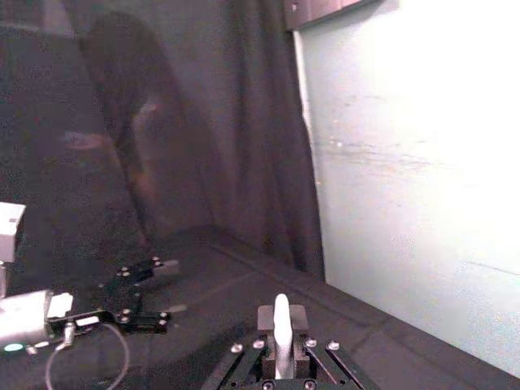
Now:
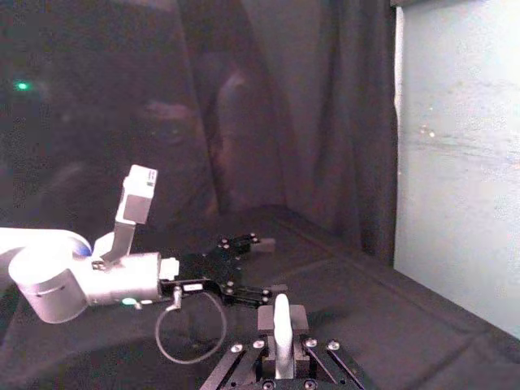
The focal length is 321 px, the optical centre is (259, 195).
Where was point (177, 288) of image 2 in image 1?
[69, 325]
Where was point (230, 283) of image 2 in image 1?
[126, 311]
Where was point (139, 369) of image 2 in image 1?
out of view
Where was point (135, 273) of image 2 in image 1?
[18, 315]
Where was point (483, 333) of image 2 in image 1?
[380, 324]
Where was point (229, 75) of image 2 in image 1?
[140, 101]
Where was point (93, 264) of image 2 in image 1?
out of view
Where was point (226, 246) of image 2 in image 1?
[125, 274]
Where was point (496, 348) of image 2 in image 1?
[389, 336]
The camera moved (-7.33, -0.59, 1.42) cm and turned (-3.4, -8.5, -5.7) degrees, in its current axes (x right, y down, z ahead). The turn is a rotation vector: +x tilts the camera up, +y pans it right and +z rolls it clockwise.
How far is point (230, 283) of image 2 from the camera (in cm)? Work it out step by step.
Match in image 1: (126, 311)
Lens distortion: small
Corrected for the turn = (126, 311) rotated by (3.4, 8.5, 5.7) degrees = (172, 274)
Disparity in x = 172 - 230 = -58 px
Pixels from centre = 172 - 259 = -87 px
Depth = (focal length * move right - pixels from centre * move ahead) / disparity = (321 * (-7.33) - (-87) * 1.42) / (-58) = (-2352.93 - (-123.54)) / (-58) = -2229.39 / (-58) = 38.4 cm
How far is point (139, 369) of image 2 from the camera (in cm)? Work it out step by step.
Match in image 1: out of view, so can't triangulate
Estimated depth ~ 41.0 cm
